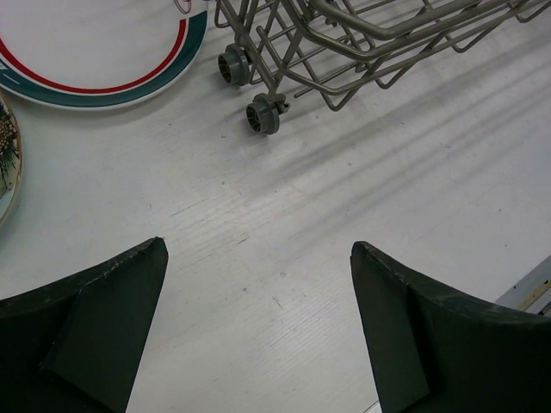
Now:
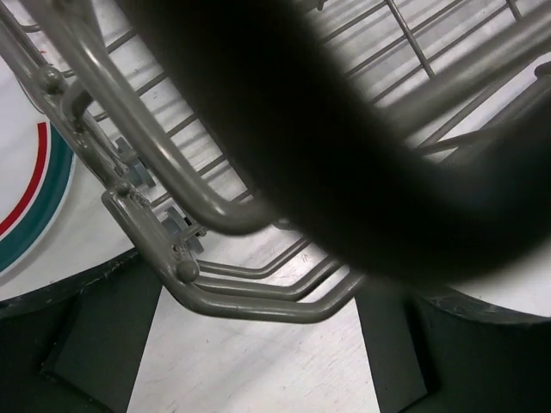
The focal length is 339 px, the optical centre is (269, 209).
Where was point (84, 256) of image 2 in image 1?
[194, 112]
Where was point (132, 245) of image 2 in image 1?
[228, 111]
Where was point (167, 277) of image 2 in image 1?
moved
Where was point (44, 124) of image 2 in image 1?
[184, 20]
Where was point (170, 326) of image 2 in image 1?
[248, 173]
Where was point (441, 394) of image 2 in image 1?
on the gripper
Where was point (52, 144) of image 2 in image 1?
[188, 31]
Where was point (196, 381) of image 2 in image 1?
[264, 220]
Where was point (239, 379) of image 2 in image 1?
[298, 226]
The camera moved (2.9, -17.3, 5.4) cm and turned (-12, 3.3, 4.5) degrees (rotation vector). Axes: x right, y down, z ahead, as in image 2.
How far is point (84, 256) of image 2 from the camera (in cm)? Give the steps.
Same point in image 1: (194, 112)
Lens distortion: small
Corrected for the turn = (194, 112) rotated by (12, -3.3, -4.5) degrees = (154, 35)
Shift in y = 35 - 256 = -221 px
Pixels from centre = 35 - 209 = -174 px
Depth = (focal length * move down - pixels from centre * move ahead) / shift = (339 * (-17.3) - (-174) * 5.4) / (-221) = (-5864.7 - (-939.6)) / (-221) = -4925.1 / (-221) = 22.3 cm
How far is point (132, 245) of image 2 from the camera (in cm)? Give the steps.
Same point in image 1: (228, 111)
Lens distortion: small
Corrected for the turn = (228, 111) rotated by (12, -3.3, -4.5) degrees = (192, 31)
Shift in y = 31 - 245 = -214 px
Pixels from centre = 31 - 209 = -178 px
Depth = (focal length * move down - pixels from centre * move ahead) / shift = (339 * (-17.3) - (-178) * 5.4) / (-214) = (-5864.7 - (-961.2)) / (-214) = -4903.5 / (-214) = 22.9 cm
